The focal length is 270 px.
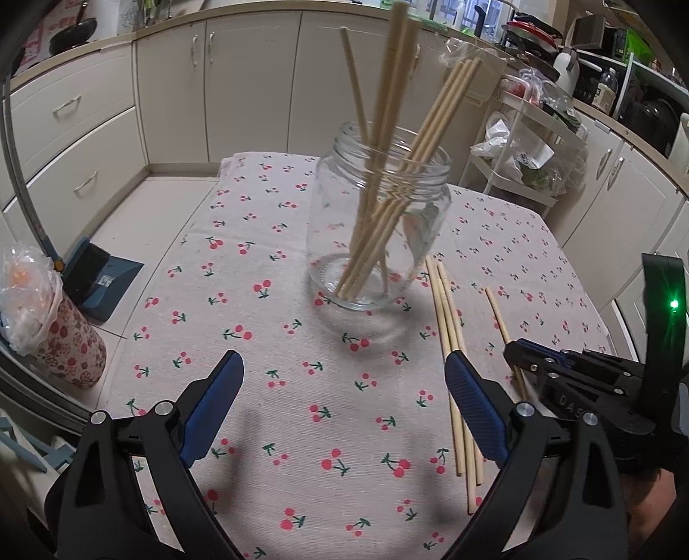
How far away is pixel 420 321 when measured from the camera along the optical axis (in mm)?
203

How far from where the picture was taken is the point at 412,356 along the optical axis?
0.180m

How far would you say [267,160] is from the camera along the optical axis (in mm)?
327

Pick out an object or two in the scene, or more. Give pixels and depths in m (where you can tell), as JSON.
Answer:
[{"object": "single chopstick", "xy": [498, 315], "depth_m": 0.218}, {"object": "cherry-print tablecloth", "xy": [267, 336], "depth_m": 0.171}, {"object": "blue dustpan", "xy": [99, 276]}, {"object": "patterned bin", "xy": [52, 336]}, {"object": "white wire rack", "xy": [530, 142]}, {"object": "clear glass jar", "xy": [379, 233]}]

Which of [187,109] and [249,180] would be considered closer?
[249,180]

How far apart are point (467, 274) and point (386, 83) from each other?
21.3 cm

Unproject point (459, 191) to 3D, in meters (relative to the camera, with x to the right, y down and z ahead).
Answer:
(0.176, -0.135, 0.360)

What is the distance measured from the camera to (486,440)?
2.64 inches

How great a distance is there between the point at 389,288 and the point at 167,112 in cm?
124.6

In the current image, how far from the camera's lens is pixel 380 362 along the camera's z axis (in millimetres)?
174

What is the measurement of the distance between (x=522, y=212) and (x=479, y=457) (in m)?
0.394

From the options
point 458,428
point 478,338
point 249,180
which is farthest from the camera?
point 249,180

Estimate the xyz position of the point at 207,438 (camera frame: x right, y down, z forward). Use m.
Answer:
(-0.045, 0.053, 0.070)

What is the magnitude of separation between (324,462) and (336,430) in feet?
0.070

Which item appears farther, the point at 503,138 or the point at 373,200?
the point at 503,138

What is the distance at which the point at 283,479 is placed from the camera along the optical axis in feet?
0.369

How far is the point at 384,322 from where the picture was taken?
0.644ft

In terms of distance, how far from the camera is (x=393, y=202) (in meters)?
0.125
